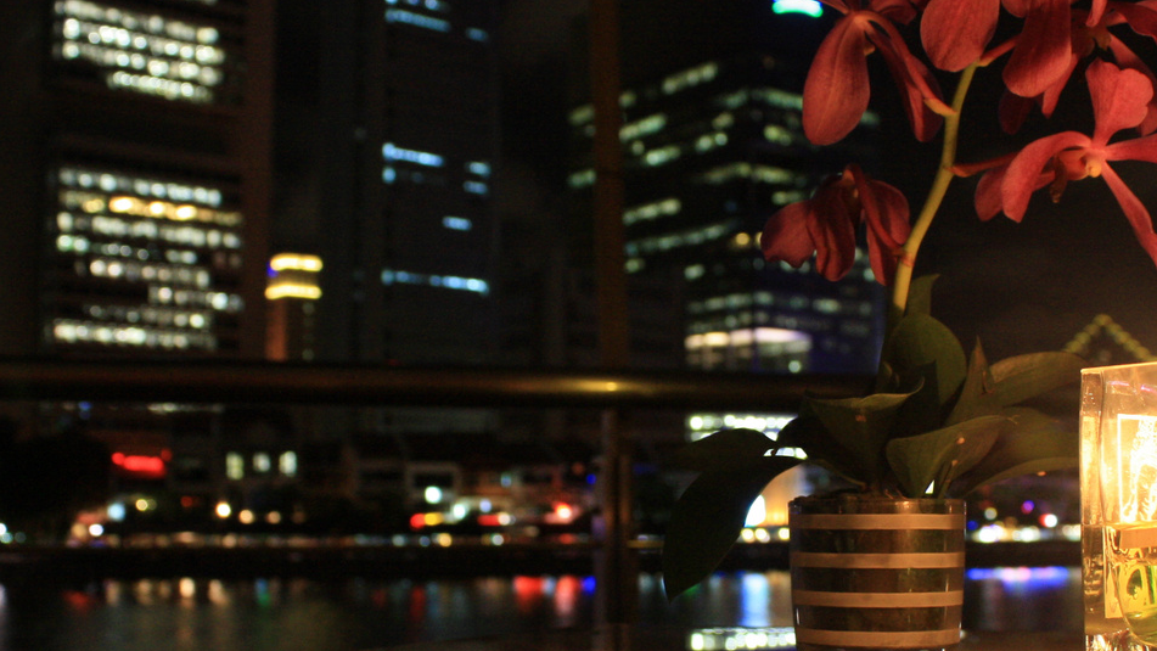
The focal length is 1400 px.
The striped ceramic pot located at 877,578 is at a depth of 461 millimeters.
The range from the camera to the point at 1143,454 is 398 millimeters.
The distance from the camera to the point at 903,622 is 461 millimeters.
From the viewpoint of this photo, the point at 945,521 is 468 millimeters away.
